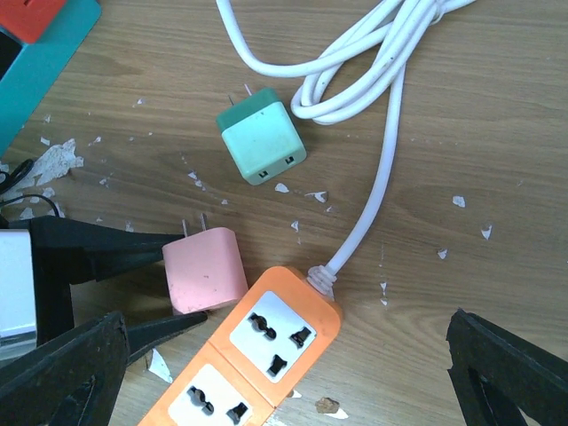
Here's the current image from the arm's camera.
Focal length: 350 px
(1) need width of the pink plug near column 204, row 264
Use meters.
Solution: Approximately 0.042 m
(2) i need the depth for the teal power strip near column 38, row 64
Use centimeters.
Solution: Approximately 25.8 cm
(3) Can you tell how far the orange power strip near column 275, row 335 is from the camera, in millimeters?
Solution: Approximately 175 mm
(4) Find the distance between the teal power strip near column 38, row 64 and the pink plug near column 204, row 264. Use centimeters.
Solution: Approximately 20.9 cm
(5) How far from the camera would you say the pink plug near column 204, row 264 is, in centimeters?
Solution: Approximately 19.3 cm
